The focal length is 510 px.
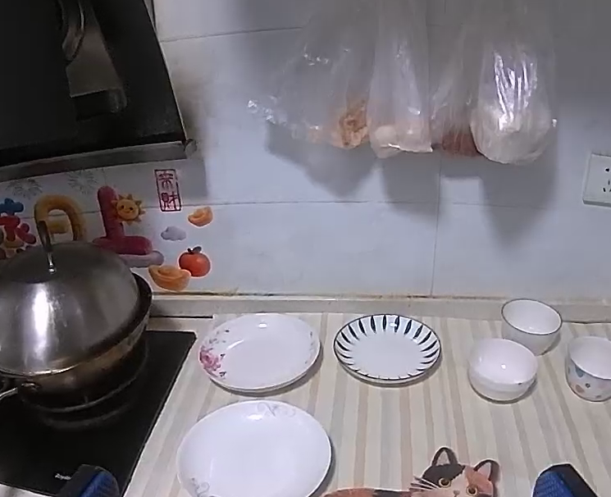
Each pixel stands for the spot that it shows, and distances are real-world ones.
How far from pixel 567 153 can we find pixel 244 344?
676 millimetres

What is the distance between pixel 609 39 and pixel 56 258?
0.946 m

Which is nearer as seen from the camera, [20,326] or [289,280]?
[20,326]

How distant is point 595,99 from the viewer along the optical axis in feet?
2.392

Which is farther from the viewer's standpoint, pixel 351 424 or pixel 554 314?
pixel 554 314

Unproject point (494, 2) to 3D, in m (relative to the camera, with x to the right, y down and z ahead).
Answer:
(0.273, -0.376, 0.649)

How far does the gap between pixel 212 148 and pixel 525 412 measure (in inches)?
26.80

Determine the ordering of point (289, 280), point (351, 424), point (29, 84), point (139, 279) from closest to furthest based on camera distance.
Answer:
1. point (29, 84)
2. point (351, 424)
3. point (139, 279)
4. point (289, 280)

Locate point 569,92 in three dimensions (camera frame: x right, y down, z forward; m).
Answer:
(0.433, -0.276, 0.732)

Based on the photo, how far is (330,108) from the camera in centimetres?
72.5

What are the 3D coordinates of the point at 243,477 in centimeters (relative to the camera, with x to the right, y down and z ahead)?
(-8.7, 31.1, 63.4)

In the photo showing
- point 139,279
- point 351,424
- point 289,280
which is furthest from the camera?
point 289,280

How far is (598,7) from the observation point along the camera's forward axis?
2.148 feet

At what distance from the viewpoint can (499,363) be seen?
78.1 cm

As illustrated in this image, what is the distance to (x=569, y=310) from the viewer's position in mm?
914

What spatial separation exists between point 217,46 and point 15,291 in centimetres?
49.1

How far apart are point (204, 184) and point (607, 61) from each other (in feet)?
2.412

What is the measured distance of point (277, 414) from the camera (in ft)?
2.401

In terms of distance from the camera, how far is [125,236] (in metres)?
0.954

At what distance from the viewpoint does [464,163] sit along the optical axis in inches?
32.25

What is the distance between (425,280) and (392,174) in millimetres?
222

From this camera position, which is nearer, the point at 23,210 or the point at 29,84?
the point at 29,84

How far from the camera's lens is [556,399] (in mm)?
728
